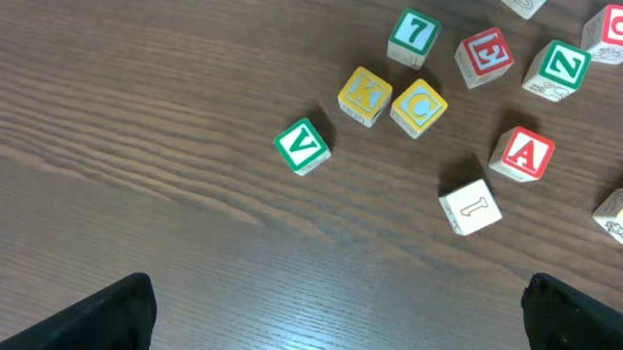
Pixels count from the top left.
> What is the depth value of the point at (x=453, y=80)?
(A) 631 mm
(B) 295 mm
B
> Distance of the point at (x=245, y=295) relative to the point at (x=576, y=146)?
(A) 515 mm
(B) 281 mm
B
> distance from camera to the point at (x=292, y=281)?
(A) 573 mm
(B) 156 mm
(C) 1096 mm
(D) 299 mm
D
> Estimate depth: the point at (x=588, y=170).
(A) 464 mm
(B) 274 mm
B
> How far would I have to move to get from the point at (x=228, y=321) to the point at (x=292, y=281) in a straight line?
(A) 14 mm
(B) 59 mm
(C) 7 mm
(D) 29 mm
B
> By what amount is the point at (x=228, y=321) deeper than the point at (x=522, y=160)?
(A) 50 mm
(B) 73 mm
A
